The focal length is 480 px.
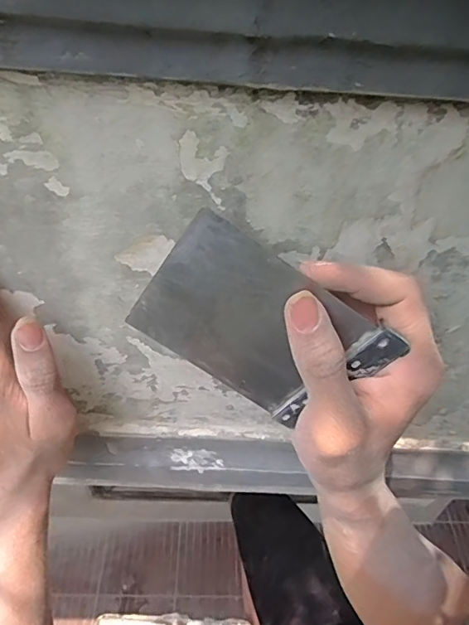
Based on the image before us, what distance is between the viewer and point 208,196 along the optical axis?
0.703 ft

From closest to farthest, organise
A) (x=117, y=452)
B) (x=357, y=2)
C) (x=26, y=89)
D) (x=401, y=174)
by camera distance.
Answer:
(x=357, y=2) → (x=26, y=89) → (x=401, y=174) → (x=117, y=452)

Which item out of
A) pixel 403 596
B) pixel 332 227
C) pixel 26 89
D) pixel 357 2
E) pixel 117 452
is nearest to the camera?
pixel 357 2

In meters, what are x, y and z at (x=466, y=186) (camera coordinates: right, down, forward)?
(0.101, -0.055, 0.210)

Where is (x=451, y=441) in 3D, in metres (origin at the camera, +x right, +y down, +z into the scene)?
(0.169, 0.101, 0.375)

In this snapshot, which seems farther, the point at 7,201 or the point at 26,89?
the point at 7,201

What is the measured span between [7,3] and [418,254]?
19.7cm

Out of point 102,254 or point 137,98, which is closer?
point 137,98

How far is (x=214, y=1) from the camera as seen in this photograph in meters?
0.148

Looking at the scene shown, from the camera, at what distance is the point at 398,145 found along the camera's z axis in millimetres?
196

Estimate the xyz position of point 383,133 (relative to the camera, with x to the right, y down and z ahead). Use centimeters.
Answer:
(6.0, -7.2, 19.2)

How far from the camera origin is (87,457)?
1.226ft

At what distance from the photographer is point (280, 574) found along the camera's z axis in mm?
661

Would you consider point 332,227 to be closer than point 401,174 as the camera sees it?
No

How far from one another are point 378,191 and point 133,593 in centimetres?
274.4

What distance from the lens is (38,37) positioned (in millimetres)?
160

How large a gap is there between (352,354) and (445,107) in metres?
0.106

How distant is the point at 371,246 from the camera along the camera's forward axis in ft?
0.773

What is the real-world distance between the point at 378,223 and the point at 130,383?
19.3 cm

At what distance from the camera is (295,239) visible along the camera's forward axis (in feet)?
0.765

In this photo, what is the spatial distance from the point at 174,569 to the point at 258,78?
2855mm

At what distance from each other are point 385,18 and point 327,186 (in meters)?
0.070

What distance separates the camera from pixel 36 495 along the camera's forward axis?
0.918 ft
